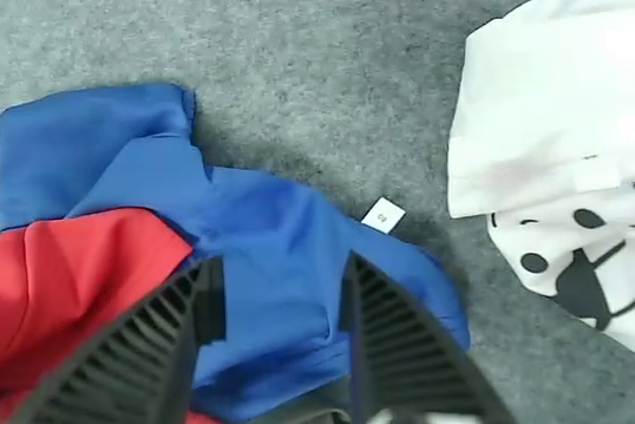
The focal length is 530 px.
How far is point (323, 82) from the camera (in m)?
0.290
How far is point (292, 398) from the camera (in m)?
0.255
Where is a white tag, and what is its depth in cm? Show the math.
Pixel: (384, 214)
Edges: (371, 207), (394, 225)
Apparent span = √((394 − 371)² + (225 − 207)²) = 29 px
Physical span ≈ 1.5 cm
Distance = focal length × physical span ÷ apparent span = 530 × 1.5 ÷ 29 = 27.4 cm
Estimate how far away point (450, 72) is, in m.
0.278
